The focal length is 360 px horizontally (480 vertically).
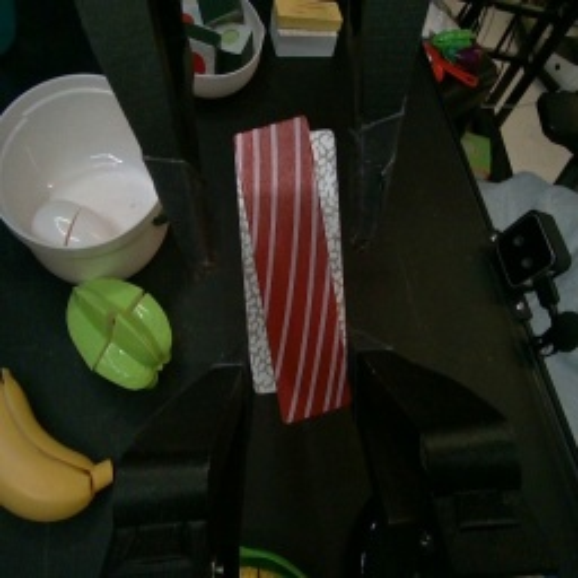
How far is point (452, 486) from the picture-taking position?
72mm

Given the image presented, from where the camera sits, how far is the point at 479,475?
0.237 ft

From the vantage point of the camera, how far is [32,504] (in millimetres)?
176

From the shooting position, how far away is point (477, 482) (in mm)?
72

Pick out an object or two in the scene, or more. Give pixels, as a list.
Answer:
- sushi [294,269]

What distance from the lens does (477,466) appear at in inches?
2.84
